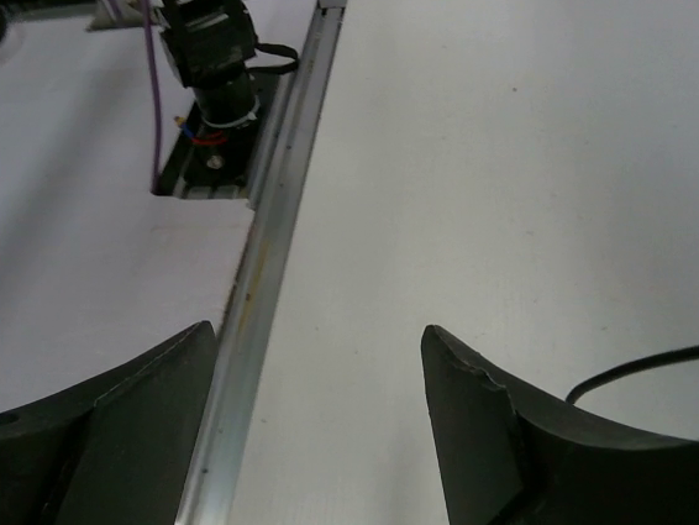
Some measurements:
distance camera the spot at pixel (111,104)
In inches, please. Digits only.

24.5

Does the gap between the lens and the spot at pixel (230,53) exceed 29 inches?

No

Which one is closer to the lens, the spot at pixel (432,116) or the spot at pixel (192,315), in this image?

spot at pixel (192,315)

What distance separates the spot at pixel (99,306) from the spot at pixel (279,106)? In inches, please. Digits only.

11.8

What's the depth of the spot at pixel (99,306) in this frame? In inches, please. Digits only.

16.4

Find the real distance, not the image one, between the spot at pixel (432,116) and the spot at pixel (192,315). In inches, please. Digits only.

12.4

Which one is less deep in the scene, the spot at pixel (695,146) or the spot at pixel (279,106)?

spot at pixel (695,146)

